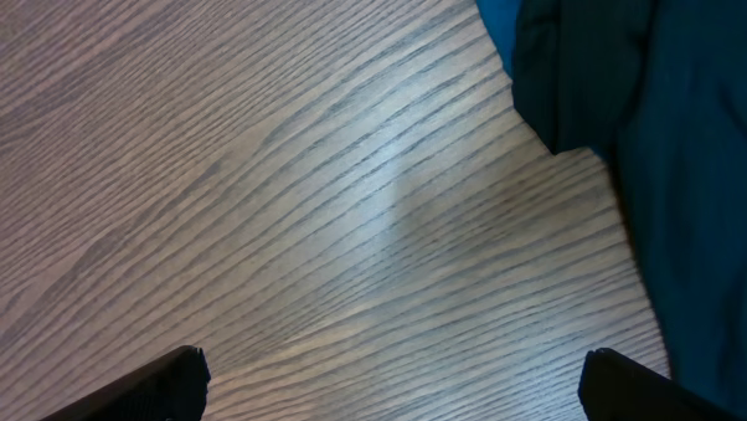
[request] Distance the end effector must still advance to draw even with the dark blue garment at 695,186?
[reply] 111 mm.
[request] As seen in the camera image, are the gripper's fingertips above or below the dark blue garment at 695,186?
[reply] Below.
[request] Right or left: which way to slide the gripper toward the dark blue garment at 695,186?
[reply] Right.
